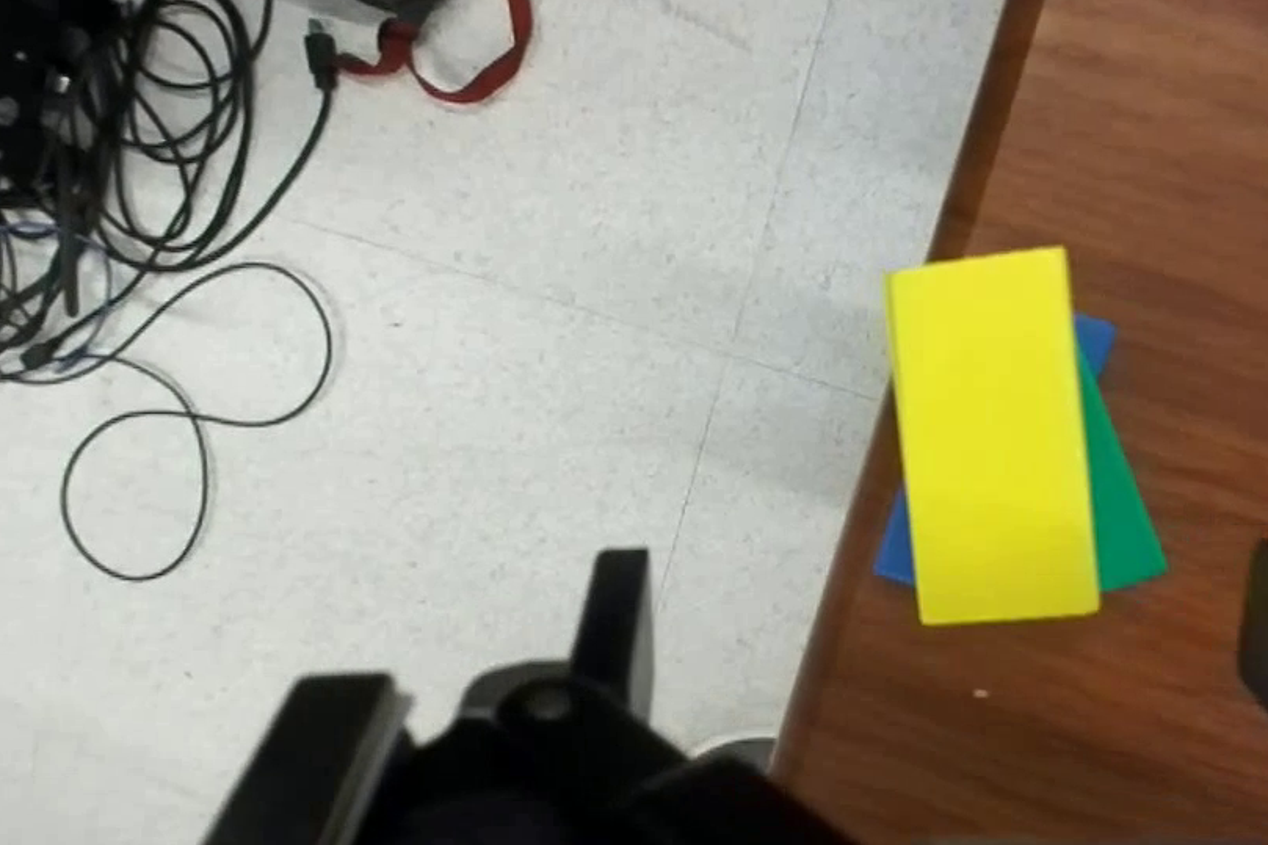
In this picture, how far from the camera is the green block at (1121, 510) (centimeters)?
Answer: 19.6
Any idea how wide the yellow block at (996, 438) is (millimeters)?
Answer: 29
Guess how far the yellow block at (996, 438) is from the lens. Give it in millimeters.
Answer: 185
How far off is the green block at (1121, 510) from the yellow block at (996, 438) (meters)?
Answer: 0.029
